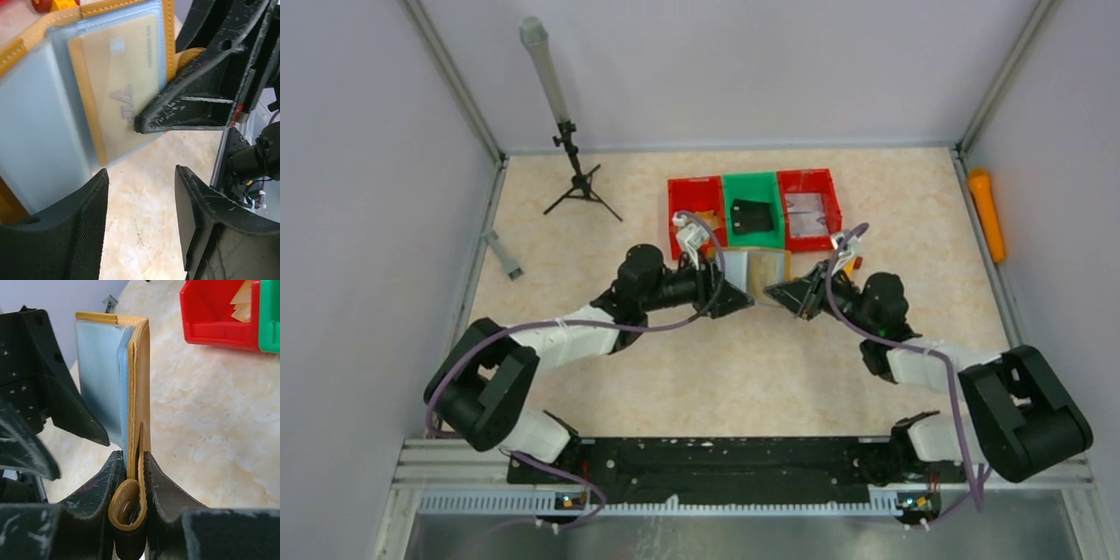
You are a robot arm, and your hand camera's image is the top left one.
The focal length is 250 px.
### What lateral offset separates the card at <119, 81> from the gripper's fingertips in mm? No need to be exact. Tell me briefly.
15 millimetres to the left to line up with the card at <119, 81>.

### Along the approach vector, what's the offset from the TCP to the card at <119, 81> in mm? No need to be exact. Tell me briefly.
Roughly 37 millimetres ahead of the tips.

